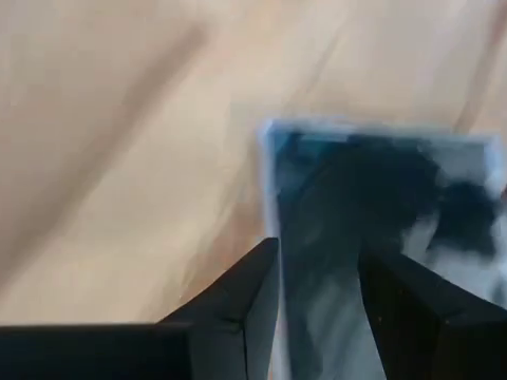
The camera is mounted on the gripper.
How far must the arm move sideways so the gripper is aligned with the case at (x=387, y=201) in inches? right by 1.3 in
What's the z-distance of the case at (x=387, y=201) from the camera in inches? 6.0 in
